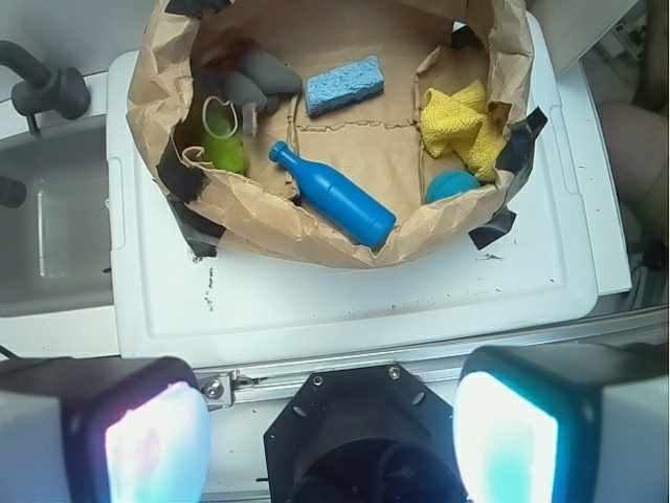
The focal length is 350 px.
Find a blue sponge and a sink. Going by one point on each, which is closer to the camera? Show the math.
Blue sponge: pixel (343, 87), depth ≈ 27.8 cm
Sink: pixel (51, 224), depth ≈ 31.6 cm
Depths: 27.8 < 31.6
Answer: blue sponge
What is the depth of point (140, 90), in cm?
19.9
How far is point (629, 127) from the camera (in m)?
0.407
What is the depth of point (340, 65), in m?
0.304
